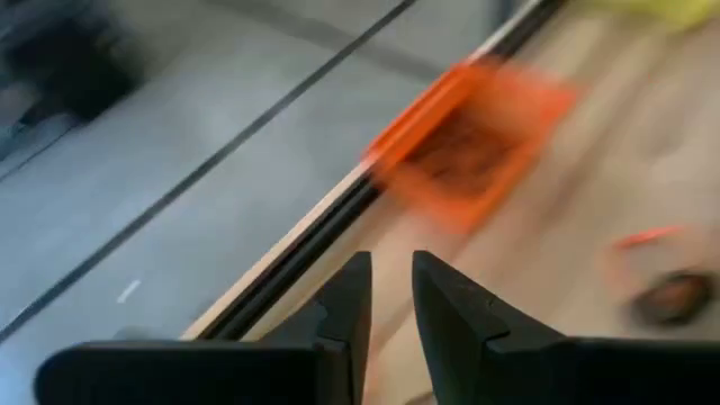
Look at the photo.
How much farther into the scene does pixel x=269, y=113 lie than pixel x=102, y=306 in cm? Round it.
Looks like 44 cm.
How much is the distance from pixel x=102, y=306 to pixel x=236, y=86 in cm? Round it.
Approximately 130 cm.
Which has the larger distance to the camera, pixel x=158, y=179 or pixel x=68, y=342?
Pixel x=158, y=179.
Who's closer to the camera, pixel x=236, y=86 or pixel x=686, y=113?
Pixel x=686, y=113, it seems.
Estimate the distance between the camera and pixel x=92, y=114. Answer in cm. Round it.
Roughly 224 cm.
How far would I have to move to get from pixel x=686, y=113 to pixel x=269, y=113 in a straight line in cm? Round it.
About 176 cm, straight-line.
